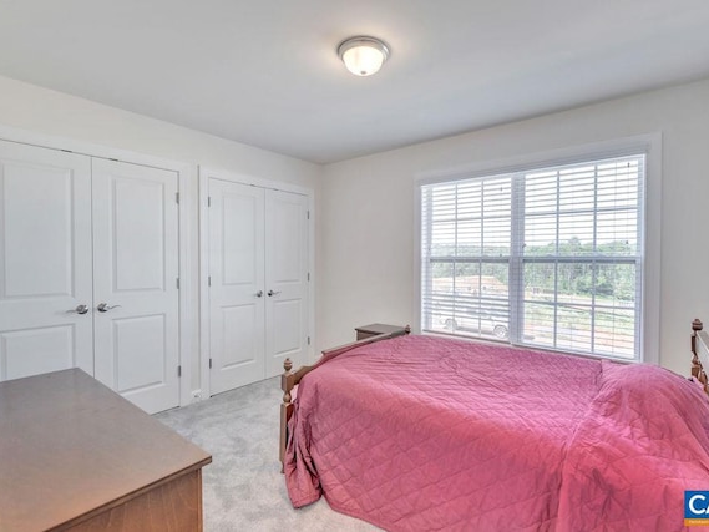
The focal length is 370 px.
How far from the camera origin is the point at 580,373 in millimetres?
2101

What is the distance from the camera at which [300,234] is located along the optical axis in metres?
4.44

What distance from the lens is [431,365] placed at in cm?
234

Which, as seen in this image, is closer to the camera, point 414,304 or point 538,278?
point 538,278

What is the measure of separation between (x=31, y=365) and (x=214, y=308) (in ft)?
4.43

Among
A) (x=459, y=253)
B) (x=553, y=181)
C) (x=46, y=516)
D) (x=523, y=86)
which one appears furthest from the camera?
(x=459, y=253)

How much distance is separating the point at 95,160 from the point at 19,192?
525mm

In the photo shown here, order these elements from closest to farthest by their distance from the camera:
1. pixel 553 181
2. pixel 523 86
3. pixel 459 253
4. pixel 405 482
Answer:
pixel 405 482 < pixel 523 86 < pixel 553 181 < pixel 459 253

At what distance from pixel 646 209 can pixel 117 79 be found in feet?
12.0

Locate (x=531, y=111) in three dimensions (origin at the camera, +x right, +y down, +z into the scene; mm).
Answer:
(1395, -1215, 2861)

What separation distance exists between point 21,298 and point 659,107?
4.52 meters

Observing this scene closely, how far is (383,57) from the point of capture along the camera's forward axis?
6.77ft

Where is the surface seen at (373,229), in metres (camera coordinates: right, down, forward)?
(0.22, -0.40, 4.16)

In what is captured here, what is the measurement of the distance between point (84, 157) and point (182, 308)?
139 centimetres

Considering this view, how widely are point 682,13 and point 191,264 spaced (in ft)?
12.2

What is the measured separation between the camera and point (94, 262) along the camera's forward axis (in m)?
2.92

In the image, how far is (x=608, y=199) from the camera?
2647 mm

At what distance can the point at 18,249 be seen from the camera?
2588 mm

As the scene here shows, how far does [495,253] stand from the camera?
325 centimetres

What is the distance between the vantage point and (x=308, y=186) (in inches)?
178

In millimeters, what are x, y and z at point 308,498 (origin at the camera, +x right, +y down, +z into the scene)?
(-239, 1230, 1976)

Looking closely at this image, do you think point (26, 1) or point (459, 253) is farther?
point (459, 253)
